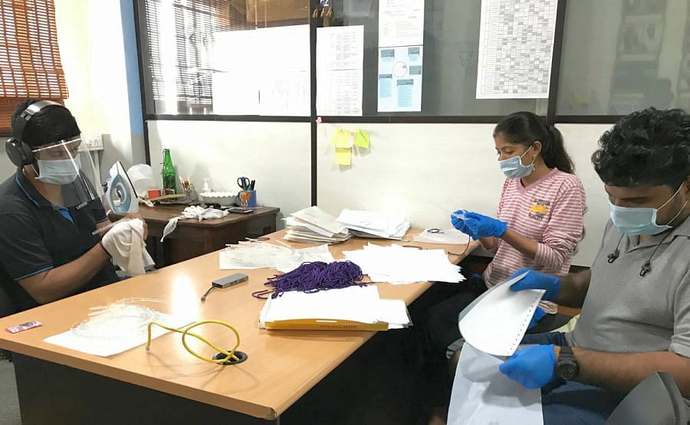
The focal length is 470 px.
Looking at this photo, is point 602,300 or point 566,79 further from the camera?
point 566,79

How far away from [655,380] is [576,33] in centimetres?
173

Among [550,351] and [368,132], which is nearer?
[550,351]

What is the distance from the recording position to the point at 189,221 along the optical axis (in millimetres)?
2395

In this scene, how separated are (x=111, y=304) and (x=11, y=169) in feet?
6.25

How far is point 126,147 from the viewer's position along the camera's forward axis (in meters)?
3.11

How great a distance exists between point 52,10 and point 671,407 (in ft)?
11.2

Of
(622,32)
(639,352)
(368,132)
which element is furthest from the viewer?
(368,132)

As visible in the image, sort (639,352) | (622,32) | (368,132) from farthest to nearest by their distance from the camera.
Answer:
(368,132) → (622,32) → (639,352)

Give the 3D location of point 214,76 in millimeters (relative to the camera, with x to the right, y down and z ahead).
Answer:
(-816, -852, 2924)

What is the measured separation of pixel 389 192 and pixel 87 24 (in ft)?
7.51

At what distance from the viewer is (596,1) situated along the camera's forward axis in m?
2.02

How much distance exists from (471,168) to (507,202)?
1.22 ft

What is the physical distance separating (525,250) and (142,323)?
1.30 meters

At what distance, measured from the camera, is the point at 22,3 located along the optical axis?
2.64 m

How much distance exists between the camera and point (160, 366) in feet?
3.26

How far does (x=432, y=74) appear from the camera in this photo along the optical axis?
2340mm

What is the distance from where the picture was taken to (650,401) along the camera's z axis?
30.5 inches

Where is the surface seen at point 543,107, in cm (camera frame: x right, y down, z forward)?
(91, -48, 214)

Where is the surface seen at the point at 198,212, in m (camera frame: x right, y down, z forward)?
(-0.78, 0.00, 2.49)

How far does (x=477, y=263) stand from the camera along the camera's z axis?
235cm

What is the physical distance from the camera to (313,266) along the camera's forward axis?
1.57m
